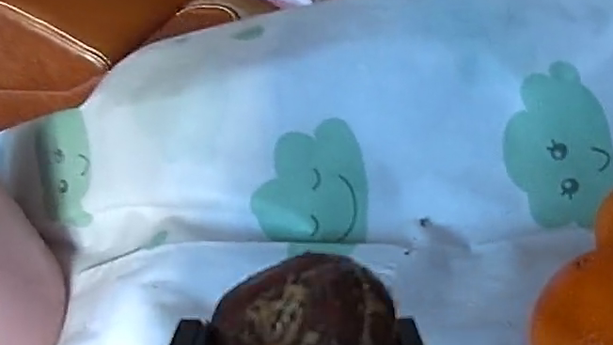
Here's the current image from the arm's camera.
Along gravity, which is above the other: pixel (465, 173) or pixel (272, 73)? pixel (272, 73)
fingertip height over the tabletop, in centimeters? 3.5
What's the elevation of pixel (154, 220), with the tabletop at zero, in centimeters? 0.0
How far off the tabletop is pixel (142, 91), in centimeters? 3.7
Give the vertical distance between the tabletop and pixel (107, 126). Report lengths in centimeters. 3.0
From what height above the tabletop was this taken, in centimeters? 14.5
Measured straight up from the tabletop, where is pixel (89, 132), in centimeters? 2.8
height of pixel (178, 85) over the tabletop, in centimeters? 3.7
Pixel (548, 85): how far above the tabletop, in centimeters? 2.3
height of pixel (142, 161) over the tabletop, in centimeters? 1.8
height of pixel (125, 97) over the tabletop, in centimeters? 3.7
